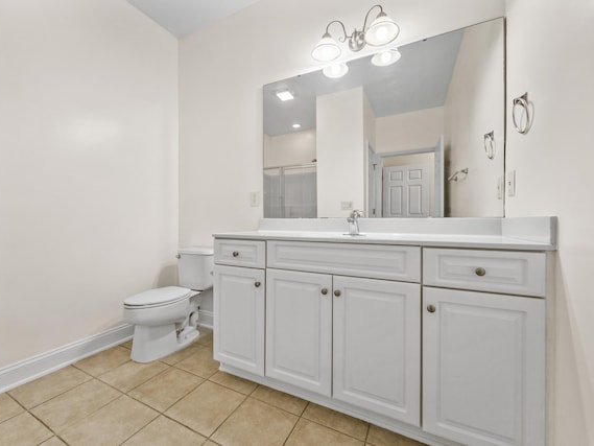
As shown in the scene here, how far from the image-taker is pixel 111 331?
6.17 feet

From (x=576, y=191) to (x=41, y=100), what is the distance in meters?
2.55

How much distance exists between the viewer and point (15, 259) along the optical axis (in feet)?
4.62

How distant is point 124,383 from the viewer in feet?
4.79

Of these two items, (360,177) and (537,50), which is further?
(360,177)

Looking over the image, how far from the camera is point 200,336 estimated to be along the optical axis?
82.7 inches

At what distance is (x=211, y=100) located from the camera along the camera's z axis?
7.31 feet

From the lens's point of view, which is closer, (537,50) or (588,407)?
(588,407)

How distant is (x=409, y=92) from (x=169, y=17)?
6.76ft

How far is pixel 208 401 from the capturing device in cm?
134

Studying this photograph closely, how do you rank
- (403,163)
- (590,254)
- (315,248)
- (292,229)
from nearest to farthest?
(590,254) < (315,248) < (403,163) < (292,229)

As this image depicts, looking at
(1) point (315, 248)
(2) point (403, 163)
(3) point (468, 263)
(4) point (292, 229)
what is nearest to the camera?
(3) point (468, 263)

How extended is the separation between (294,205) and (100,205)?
4.63ft

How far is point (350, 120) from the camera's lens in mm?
1727

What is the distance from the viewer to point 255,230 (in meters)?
2.04

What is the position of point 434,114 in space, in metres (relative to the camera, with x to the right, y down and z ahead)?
(0.78, -0.62, 1.52)

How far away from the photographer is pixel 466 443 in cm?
99

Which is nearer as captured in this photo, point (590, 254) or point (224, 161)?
point (590, 254)

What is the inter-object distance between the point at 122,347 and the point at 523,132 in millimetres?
2736

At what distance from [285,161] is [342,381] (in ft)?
4.69

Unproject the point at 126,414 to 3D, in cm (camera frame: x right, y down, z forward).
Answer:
(-83, 93, 123)

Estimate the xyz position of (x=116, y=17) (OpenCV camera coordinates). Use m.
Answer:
(-1.39, -1.57, 1.93)

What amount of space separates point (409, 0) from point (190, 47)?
1.83 metres
